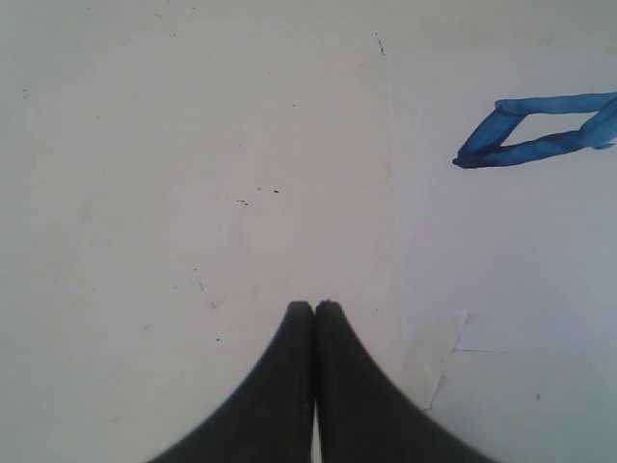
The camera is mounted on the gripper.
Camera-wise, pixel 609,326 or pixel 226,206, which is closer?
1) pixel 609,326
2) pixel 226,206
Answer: 1
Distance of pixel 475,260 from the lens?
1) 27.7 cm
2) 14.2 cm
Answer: 1
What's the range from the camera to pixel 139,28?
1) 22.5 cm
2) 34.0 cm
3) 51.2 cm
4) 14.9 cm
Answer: 3
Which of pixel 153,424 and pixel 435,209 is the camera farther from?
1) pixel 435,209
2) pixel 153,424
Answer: 1
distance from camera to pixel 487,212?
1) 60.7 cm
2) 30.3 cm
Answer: 2
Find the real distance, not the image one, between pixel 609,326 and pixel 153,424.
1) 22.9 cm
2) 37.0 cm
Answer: 1
